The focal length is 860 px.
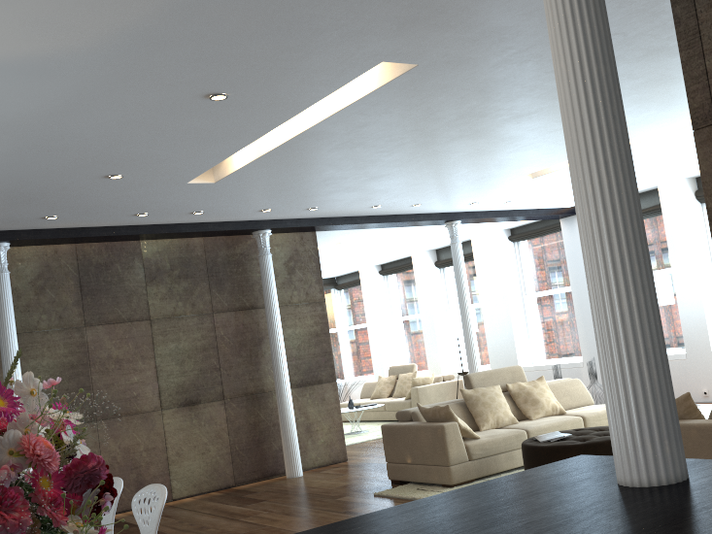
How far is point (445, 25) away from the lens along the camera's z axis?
4.58 metres

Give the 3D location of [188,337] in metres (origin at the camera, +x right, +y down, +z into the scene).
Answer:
(-1.89, 0.80, 9.75)

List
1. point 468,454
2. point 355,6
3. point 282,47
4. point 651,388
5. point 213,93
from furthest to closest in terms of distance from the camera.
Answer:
point 468,454 > point 213,93 > point 282,47 > point 355,6 > point 651,388

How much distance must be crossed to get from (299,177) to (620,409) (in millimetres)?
5984

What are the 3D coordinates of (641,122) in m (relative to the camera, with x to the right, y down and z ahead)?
(2.54, -1.28, 7.68)

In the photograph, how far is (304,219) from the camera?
10.3 metres

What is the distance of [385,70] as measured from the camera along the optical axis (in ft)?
17.9

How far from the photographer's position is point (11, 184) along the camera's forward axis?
21.9 feet

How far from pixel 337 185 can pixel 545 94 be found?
284cm

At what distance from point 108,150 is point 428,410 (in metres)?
3.75

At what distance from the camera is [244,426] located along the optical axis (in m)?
9.95

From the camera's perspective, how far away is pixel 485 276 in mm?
14795

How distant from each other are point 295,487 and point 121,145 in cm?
455

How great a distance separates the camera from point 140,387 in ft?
30.7

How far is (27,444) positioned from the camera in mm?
1322

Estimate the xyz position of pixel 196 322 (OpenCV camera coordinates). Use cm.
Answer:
(-182, 64, 984)

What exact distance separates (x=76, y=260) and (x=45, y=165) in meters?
3.12

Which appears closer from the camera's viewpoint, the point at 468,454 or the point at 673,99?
the point at 673,99

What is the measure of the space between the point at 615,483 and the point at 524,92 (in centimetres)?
433

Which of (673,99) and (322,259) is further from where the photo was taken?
(322,259)

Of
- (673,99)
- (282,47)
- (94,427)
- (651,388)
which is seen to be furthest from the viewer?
(94,427)

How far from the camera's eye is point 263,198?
871cm

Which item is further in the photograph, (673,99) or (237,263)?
(237,263)
